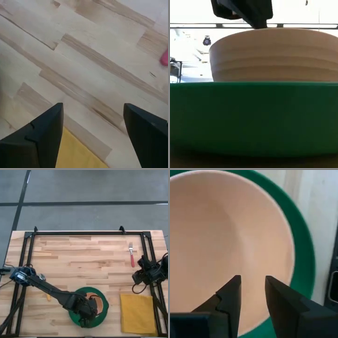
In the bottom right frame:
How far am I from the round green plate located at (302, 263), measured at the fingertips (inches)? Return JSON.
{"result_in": 4.8}

